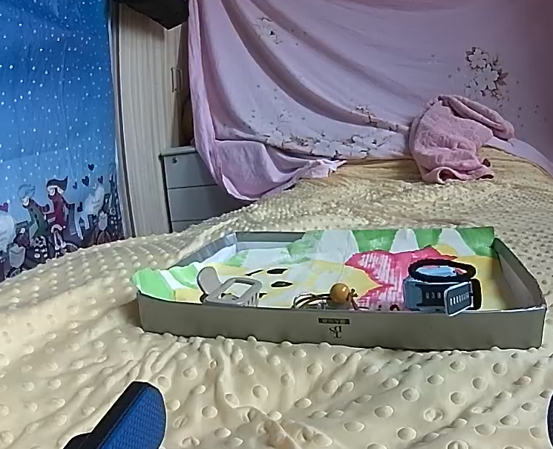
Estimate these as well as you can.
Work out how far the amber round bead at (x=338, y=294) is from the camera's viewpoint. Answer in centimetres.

~40.2 centimetres

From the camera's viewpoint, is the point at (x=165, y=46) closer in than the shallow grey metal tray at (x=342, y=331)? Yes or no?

no

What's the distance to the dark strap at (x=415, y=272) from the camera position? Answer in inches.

~14.2 inches

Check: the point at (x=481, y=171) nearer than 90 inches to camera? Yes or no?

yes

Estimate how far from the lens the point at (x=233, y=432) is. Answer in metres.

~0.254 metres

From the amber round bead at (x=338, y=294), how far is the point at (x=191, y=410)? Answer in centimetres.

~17.8 centimetres

